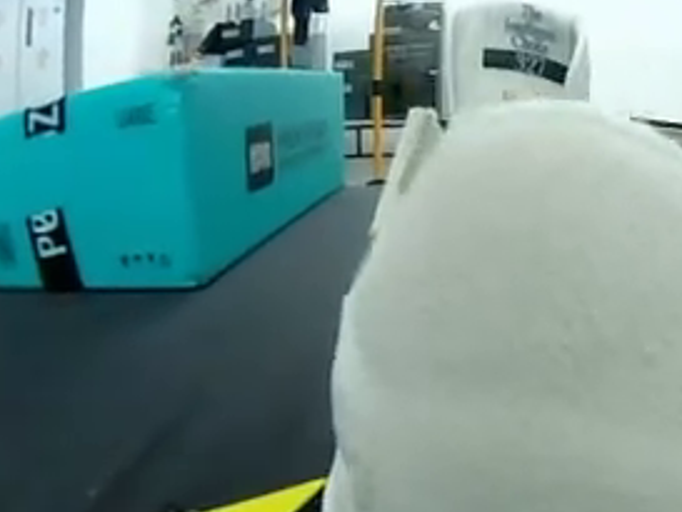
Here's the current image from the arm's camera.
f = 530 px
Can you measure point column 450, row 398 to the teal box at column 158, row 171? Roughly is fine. Approx. 14 inches.
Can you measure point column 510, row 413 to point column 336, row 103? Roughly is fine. Approx. 26 inches.
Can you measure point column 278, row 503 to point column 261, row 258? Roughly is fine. Approx. 14 inches.
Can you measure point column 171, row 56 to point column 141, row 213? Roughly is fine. Approx. 141 inches.
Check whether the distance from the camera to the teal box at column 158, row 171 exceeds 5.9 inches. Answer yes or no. Yes.
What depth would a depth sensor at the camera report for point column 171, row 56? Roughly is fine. Approx. 138 inches.
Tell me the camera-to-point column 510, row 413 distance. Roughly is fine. Approx. 2 inches.
